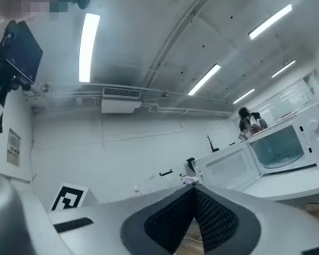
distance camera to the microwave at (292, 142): 0.41 m
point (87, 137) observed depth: 2.98 m
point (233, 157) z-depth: 0.52 m
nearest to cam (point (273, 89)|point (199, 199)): Point (199, 199)
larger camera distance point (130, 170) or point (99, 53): Point (130, 170)
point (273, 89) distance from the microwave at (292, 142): 5.42 m
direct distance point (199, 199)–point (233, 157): 0.57 m
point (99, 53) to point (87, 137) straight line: 2.00 m
